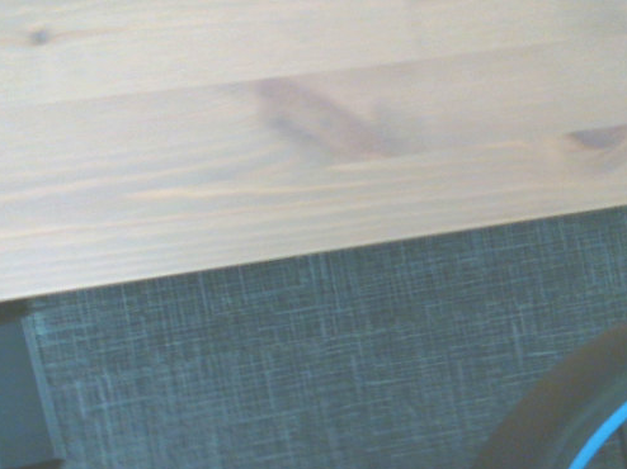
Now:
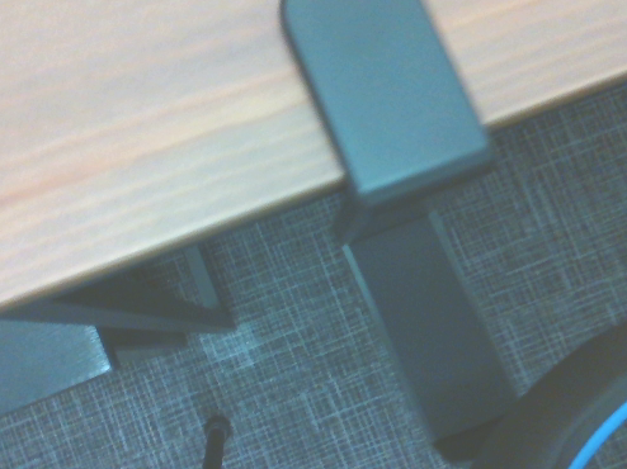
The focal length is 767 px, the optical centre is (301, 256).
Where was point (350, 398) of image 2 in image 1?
[116, 396]
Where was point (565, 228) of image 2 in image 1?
[332, 282]
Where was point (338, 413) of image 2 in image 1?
[102, 407]
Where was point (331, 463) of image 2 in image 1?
[88, 449]
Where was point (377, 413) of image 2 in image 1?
[137, 412]
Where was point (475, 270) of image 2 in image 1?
[250, 304]
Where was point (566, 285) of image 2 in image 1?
[323, 330]
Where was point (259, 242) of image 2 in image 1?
hidden
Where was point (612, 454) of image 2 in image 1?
out of view
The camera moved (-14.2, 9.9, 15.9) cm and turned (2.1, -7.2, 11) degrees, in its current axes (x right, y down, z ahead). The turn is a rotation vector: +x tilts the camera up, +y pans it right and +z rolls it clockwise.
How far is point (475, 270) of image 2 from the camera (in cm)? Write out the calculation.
In image 1: (250, 304)
Lens distortion: small
With the camera's turn undone = (250, 304) rotated by (-2.1, 7.2, -11) degrees = (359, 332)
Parallax in x = 359 - 475 = -116 px
Pixels from centre = 359 - 301 = 58 px
Depth = (focal length · move right - pixels from centre · move ahead) / parallax = (767 · (-14.2) - 58 · 15.9) / (-116) = (-10891.4 - 922.2) / (-116) = -11813.6 / (-116) = 101.8 cm
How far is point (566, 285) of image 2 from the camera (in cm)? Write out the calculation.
In image 1: (323, 330)
Lens distortion: small
With the camera's turn undone = (323, 330) rotated by (-2.1, 7.2, -11) degrees = (437, 344)
Parallax in x = 437 - 566 = -129 px
Pixels from centre = 437 - 301 = 136 px
Depth = (focal length · move right - pixels from centre · move ahead) / parallax = (767 · (-14.2) - 136 · 15.9) / (-129) = (-10891.4 - 2162.4) / (-129) = -13053.8 / (-129) = 101.2 cm
